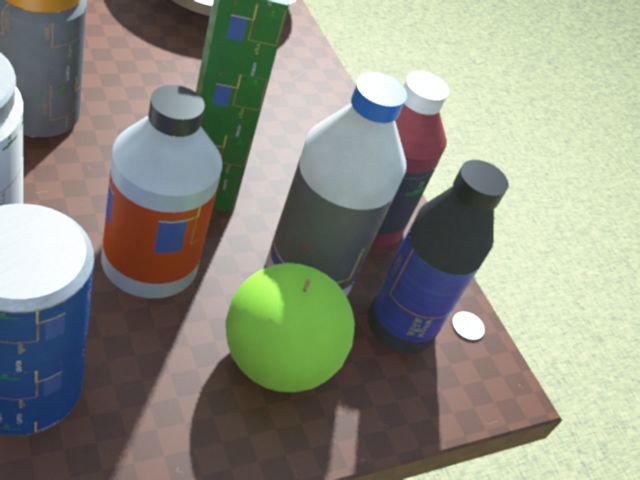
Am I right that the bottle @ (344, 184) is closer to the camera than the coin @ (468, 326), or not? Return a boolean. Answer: True
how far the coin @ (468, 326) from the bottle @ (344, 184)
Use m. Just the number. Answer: 0.171
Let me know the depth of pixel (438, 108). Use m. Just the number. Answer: 0.536
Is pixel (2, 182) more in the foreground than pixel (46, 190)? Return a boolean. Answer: True
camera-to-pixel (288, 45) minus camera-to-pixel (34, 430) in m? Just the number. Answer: 0.330
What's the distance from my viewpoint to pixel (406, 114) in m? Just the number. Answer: 0.538
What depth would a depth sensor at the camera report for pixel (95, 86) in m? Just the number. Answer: 0.649
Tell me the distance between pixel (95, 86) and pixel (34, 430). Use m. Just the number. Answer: 0.316
